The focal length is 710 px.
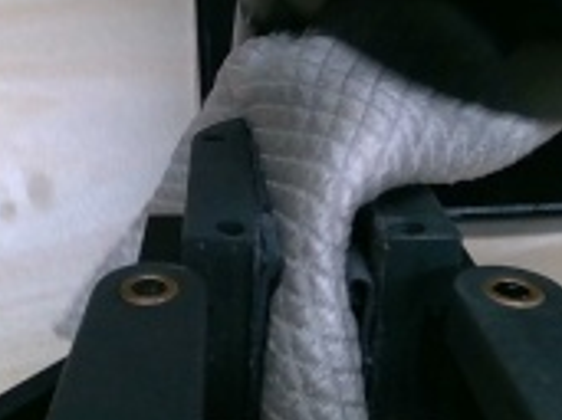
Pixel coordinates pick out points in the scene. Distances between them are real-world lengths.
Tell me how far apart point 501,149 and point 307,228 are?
0.03 m

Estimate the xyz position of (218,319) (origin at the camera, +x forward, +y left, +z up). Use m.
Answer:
(0.078, 0.007, -0.012)

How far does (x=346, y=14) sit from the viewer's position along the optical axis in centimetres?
8.4

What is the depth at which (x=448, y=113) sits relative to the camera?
0.09 metres

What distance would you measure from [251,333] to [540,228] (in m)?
0.12

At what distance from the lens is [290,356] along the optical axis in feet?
0.27

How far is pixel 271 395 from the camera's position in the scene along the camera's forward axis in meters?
0.08

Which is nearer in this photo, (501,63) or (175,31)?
(501,63)

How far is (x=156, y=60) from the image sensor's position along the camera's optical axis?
182 mm

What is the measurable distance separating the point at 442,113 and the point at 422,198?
0.038 ft

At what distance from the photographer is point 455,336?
0.242ft

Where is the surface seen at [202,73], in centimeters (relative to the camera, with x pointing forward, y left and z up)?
(18.2, 2.1, 3.6)

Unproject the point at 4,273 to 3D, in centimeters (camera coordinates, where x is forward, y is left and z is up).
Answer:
(15.9, 6.3, -1.5)

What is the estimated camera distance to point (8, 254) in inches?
6.32

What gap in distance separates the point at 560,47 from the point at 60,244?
115 mm

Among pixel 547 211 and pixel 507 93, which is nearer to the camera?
pixel 507 93

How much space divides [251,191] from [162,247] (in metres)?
0.01

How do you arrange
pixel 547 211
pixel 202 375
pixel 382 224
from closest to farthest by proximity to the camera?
pixel 202 375 → pixel 382 224 → pixel 547 211

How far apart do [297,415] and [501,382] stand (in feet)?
0.08

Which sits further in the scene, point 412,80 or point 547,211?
point 547,211

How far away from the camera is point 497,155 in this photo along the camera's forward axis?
0.318 feet

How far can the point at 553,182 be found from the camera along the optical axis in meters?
0.18

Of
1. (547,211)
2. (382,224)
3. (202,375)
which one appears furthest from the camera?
(547,211)
